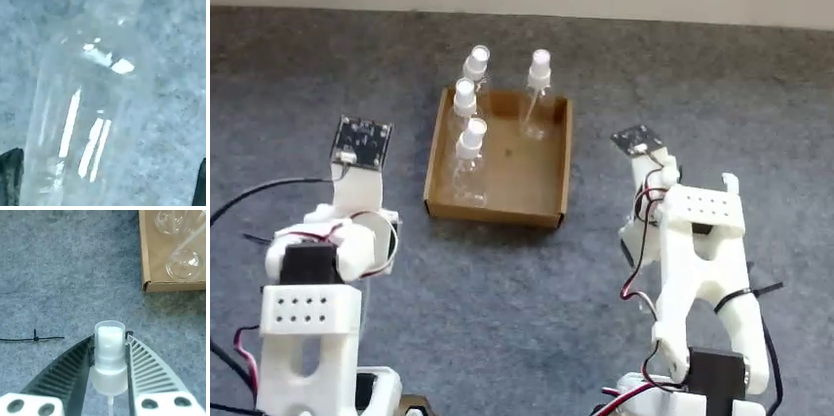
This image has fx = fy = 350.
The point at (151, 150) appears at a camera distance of 17.4 centimetres.
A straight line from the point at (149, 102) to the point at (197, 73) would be 2.4 centimetres long.
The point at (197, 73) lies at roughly 16.0 centimetres from the camera.
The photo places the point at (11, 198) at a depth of 10.6 centimetres.
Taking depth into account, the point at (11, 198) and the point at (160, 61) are 8.6 centimetres apart.
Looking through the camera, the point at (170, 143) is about 17.3 centimetres away.
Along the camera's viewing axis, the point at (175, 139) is 17.3 centimetres out.
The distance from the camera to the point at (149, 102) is 16.3 centimetres.
